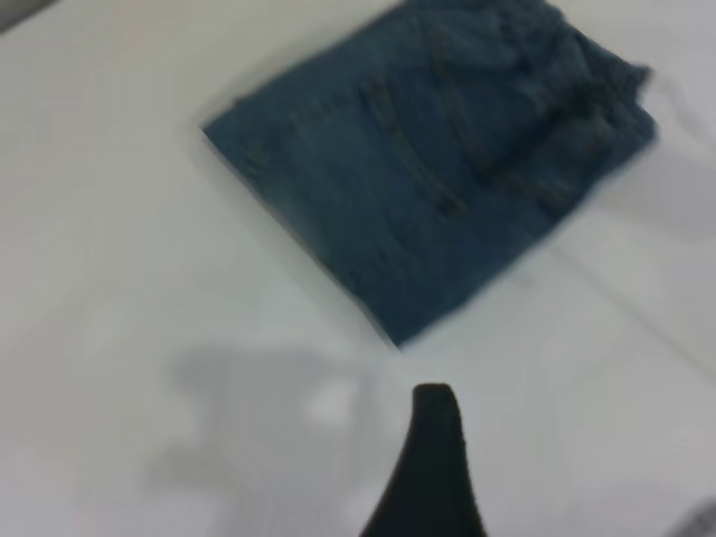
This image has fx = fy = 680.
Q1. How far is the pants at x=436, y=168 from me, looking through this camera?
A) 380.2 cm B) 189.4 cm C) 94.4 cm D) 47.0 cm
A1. D

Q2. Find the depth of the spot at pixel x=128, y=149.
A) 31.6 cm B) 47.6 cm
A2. B

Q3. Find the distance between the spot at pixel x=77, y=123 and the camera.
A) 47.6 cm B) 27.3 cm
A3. A

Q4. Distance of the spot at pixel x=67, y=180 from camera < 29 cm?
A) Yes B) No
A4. B

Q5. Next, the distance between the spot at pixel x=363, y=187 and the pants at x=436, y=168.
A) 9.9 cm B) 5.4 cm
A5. B

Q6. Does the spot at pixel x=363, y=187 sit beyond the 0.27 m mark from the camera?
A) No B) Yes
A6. B

